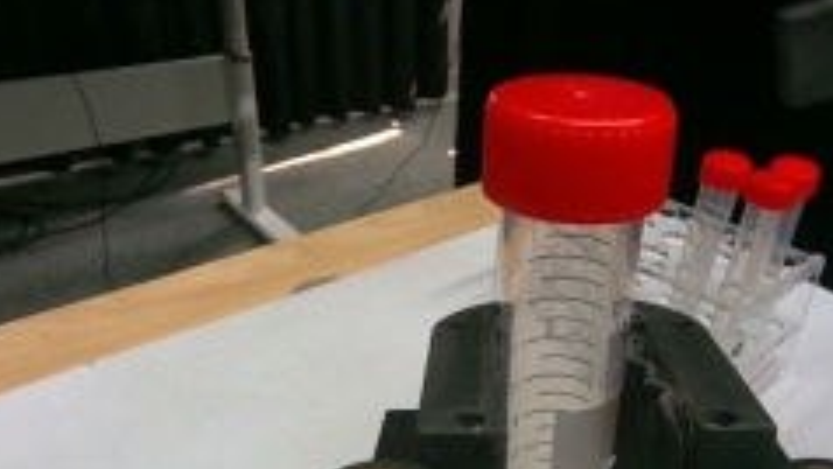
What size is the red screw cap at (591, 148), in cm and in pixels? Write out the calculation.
Real span ≈ 1.9 cm
Endpoints: (484, 148), (673, 148)
Apparent span = 673 - 484 = 189 px
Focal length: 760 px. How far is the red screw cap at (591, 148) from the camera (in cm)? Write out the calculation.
Depth = focal length × real span / apparent span = 760 × 1.9 / 189 = 7.6 cm
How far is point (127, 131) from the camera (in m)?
1.626
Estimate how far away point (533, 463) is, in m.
0.093
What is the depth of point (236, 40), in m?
1.627
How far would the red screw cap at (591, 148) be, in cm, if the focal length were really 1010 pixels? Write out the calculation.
Depth = focal length × real span / apparent span = 1010 × 1.9 / 189 = 10.2 cm
